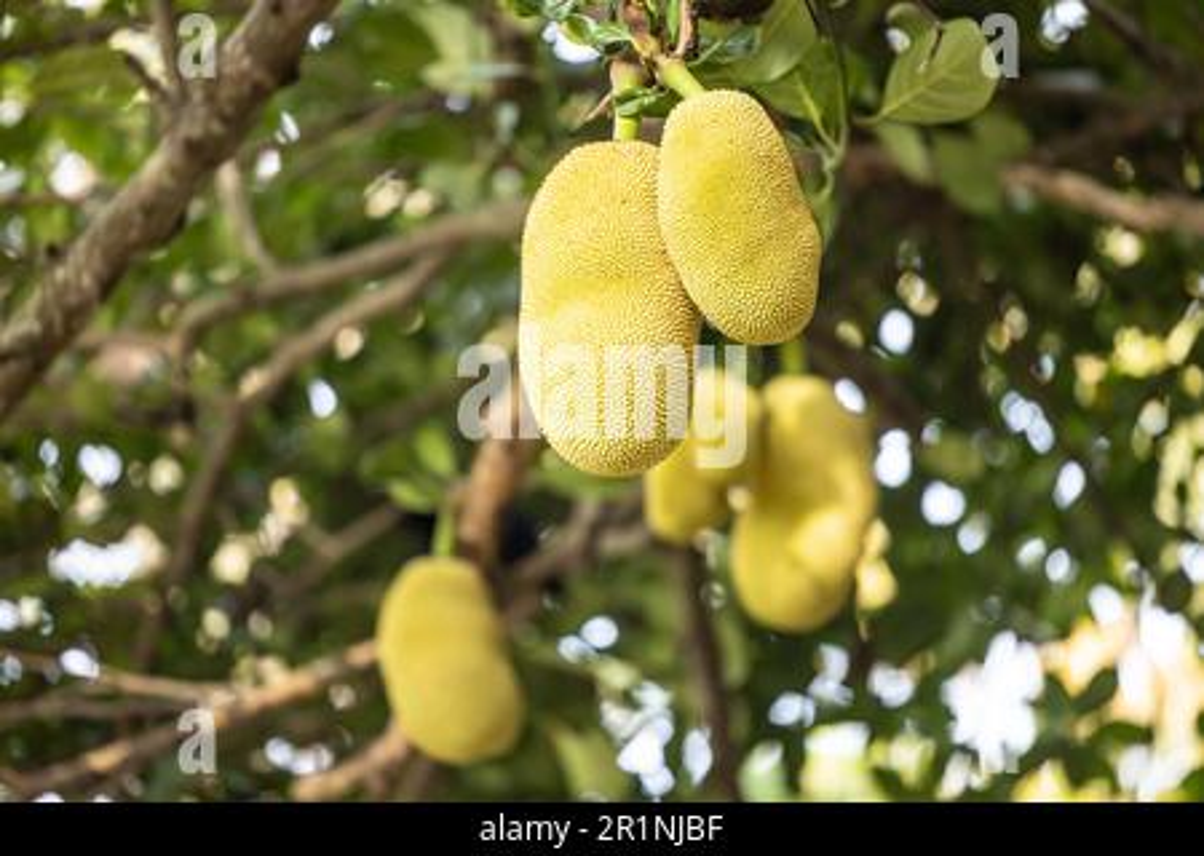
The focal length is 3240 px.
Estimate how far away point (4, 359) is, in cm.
415.4
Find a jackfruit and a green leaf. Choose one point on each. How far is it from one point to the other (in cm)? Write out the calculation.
Jackfruit: pixel (603, 314), depth ≈ 306.3 cm
Green leaf: pixel (940, 76), depth ≈ 359.3 cm
Difference across the image ≈ 46.9 cm
Depth difference = 359.3 - 306.3 = 53.0 cm
Total distance = sqrt(difference across the image^2 + depth difference^2) = sqrt(46.9^2 + 53.0^2) = 70.8 cm
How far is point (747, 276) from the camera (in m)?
3.022
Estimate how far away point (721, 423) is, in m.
5.004
